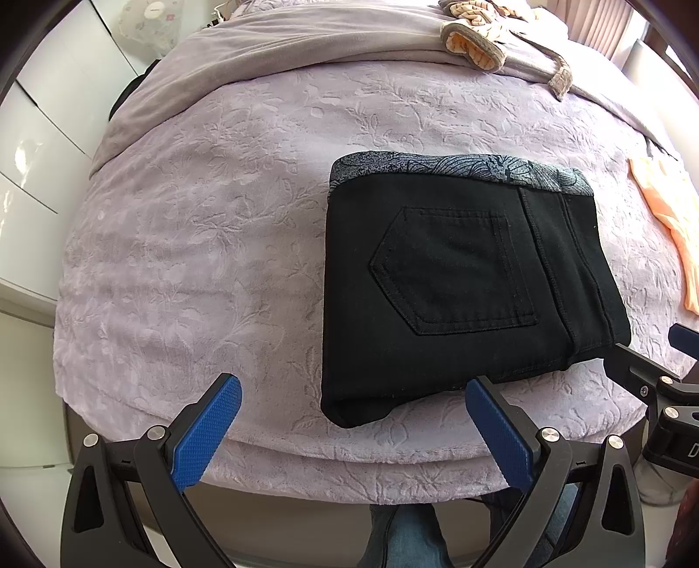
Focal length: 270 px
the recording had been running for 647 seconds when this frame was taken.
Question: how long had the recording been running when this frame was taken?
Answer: 647 seconds

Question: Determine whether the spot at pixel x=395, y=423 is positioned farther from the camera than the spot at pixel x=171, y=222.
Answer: no

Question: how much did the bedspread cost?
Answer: i can't tell what the bedspread cost from a photo.

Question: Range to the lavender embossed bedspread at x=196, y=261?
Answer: 241 mm

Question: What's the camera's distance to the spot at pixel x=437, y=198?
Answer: 185 mm

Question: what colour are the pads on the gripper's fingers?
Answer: the pads on the gripper's fingers are blue.

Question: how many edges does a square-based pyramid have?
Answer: a square-based pyramid has eight edges.

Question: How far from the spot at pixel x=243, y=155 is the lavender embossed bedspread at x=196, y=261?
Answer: 140 mm

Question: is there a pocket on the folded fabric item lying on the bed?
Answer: yes, there is

